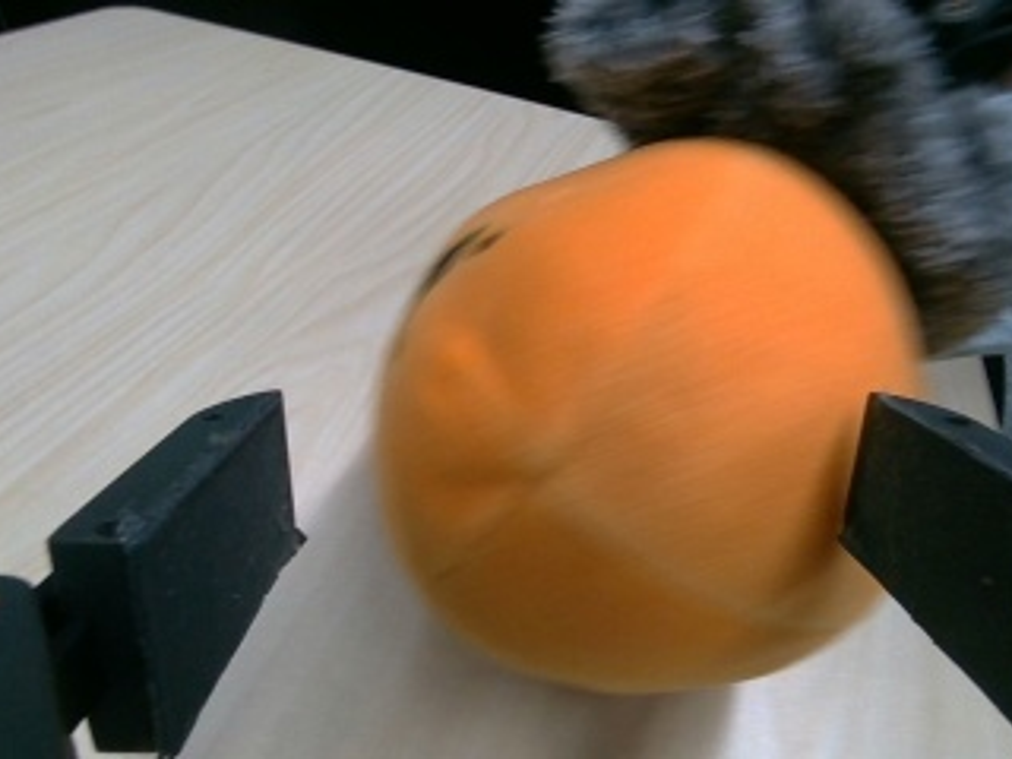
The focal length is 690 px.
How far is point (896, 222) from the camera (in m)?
0.14
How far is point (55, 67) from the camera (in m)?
0.42
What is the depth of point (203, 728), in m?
0.15
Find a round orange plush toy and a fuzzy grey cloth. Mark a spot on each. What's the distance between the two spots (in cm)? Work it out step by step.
Round orange plush toy: at (659, 327), depth ≈ 8.9 cm
Fuzzy grey cloth: at (804, 77), depth ≈ 13.3 cm
Difference in the image plane ≈ 6.5 cm
Depth difference = 13.3 − 8.9 = 4.4 cm
Straight-line distance = √(difference in the image plane² + depth difference²) = √(6.5² + 4.4²) = 7.8 cm
